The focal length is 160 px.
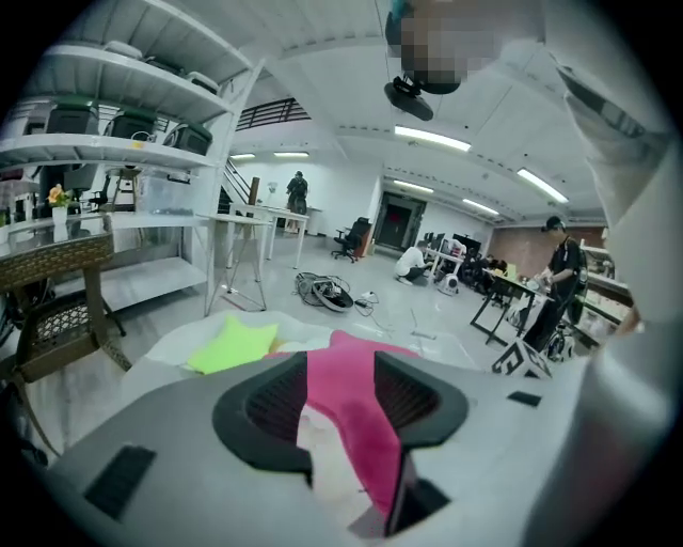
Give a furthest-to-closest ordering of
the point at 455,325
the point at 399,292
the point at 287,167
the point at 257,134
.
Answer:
the point at 287,167, the point at 257,134, the point at 399,292, the point at 455,325

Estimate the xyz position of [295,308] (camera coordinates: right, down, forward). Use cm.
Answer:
(-40.4, 30.8, 136.3)

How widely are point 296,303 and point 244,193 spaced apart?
15.319 feet

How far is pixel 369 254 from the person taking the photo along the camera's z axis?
18.250 ft

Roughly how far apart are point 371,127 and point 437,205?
390.1cm

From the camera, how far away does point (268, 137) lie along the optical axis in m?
3.831

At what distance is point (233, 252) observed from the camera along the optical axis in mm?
2009

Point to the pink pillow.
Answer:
(352, 390)

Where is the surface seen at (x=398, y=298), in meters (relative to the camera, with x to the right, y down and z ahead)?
(0.821, 0.365, 2.212)

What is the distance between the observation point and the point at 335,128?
291.9cm

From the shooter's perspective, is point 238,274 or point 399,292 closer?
point 238,274

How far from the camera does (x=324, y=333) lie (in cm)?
77.2

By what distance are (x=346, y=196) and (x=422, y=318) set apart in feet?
13.211

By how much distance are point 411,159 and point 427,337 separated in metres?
4.570

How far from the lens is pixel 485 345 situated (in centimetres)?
137.8

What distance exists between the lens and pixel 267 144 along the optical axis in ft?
14.035

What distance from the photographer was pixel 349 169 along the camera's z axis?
4.310 meters

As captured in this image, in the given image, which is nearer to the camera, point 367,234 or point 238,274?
point 238,274
